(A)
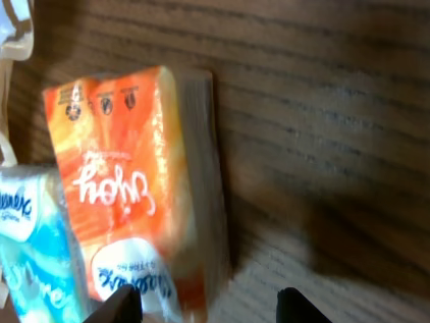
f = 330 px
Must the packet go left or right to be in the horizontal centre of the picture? right
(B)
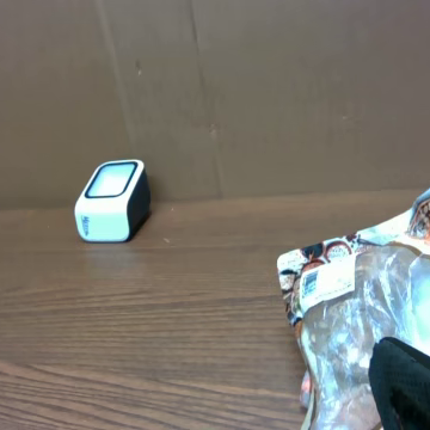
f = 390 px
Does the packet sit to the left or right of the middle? right
